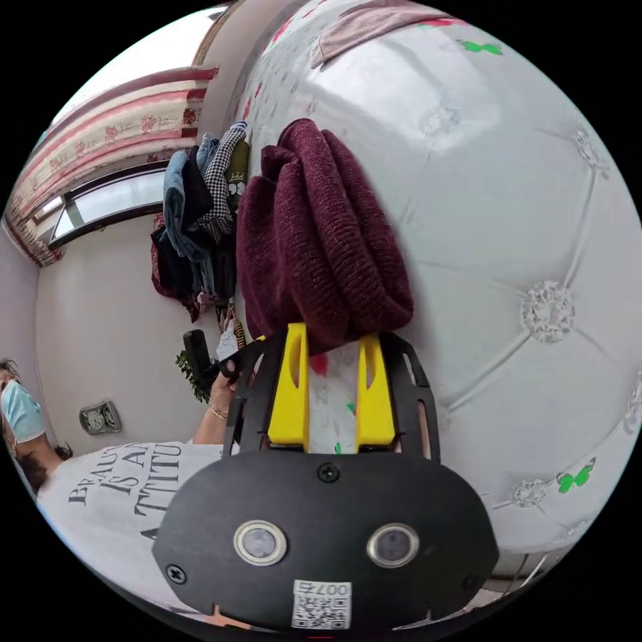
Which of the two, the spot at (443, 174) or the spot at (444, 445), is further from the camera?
spot at (444, 445)
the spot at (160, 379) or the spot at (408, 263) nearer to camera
spot at (408, 263)
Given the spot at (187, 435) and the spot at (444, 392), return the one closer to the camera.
spot at (444, 392)
